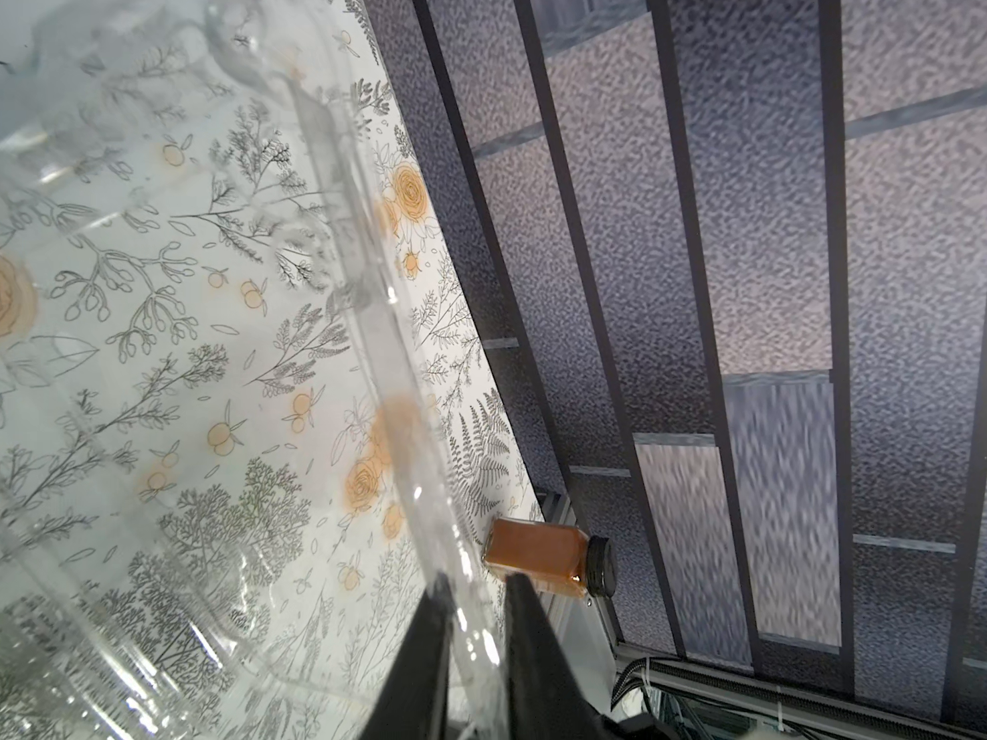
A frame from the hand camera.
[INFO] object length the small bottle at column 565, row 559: 0.109 meters
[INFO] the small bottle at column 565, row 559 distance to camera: 0.362 meters
